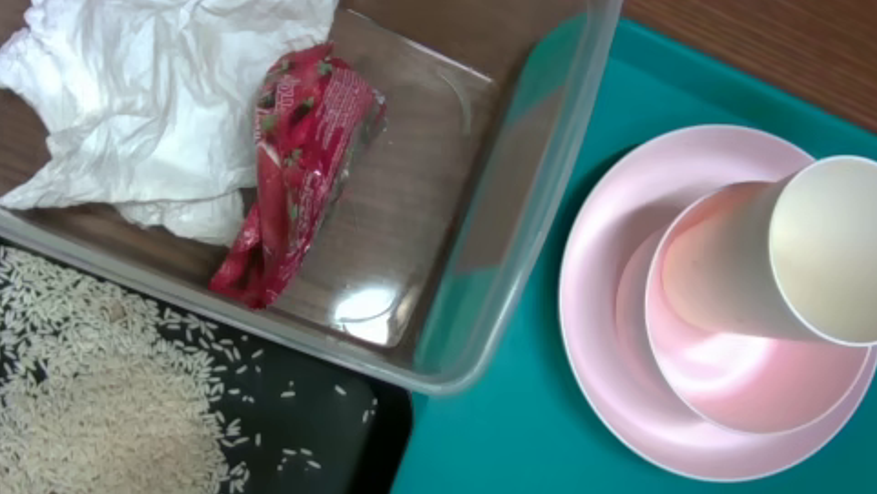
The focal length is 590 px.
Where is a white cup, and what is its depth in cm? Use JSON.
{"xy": [801, 263], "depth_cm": 26.4}
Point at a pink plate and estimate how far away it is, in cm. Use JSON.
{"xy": [701, 159], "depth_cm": 32.3}
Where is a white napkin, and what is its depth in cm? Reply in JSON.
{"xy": [132, 70], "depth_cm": 26.1}
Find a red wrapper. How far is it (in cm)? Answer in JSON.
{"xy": [319, 106], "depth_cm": 26.1}
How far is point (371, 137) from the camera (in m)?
0.307
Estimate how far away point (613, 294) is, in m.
0.315
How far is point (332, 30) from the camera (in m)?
0.305
